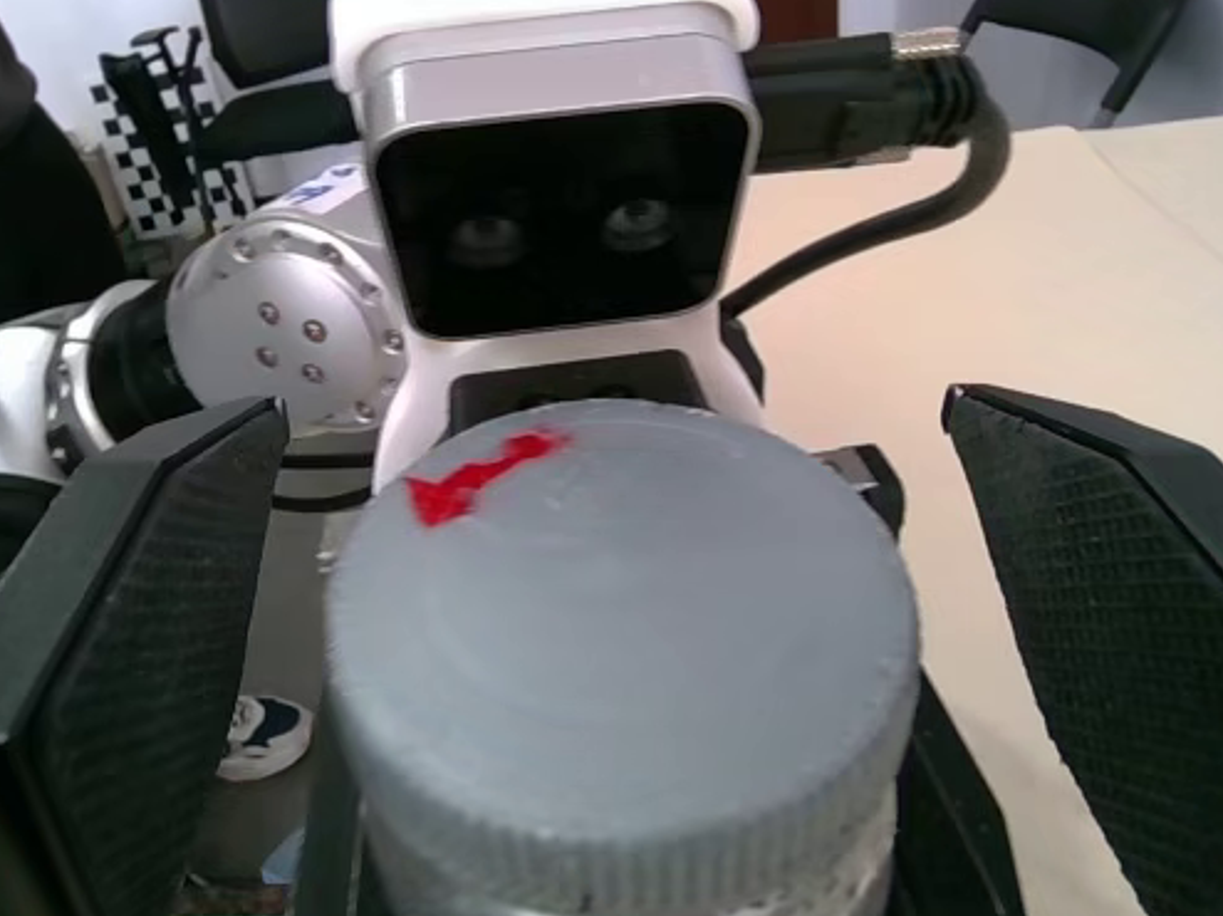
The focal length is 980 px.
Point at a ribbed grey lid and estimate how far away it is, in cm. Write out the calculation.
Location: (622, 687)
Edge pixels: (330, 659), (917, 659)
Size in pixels = 917 - 330 = 587 px
Actual size: about 3.9 cm
Distance from the camera = focal length * actual size / size in pixels = 980 * 3.9 / 587 = 6.5 cm
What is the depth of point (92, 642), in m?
0.06
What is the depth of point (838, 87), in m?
0.12
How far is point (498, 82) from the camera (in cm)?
9.8
